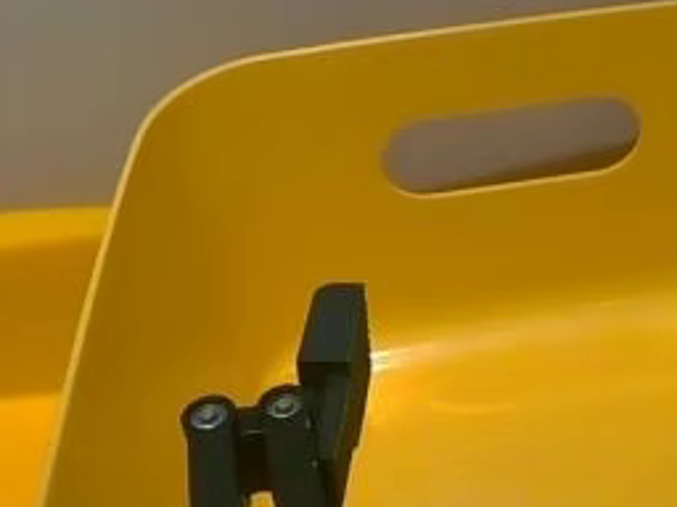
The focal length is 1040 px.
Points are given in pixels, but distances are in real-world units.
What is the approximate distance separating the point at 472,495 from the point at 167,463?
0.335 feet

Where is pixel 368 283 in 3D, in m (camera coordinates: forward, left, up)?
(0.350, -0.011, -0.010)

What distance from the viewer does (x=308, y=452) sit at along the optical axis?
150 millimetres

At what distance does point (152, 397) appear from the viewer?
10.48 inches

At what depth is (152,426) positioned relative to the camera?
263mm

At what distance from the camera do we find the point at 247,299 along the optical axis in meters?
0.341

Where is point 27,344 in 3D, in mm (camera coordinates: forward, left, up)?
(358, 97, -27)

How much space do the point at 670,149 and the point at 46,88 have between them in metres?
0.194

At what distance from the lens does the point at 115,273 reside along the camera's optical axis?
254mm

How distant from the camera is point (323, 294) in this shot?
0.554ft

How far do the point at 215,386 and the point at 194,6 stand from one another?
0.367ft

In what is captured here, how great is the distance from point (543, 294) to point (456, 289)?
30 millimetres

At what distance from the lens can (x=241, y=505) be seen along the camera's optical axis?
0.476ft

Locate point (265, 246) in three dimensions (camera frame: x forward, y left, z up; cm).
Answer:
(33.5, 2.2, 0.3)

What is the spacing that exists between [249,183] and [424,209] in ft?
0.182

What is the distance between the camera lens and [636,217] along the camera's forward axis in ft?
1.101

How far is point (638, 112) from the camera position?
0.309 m
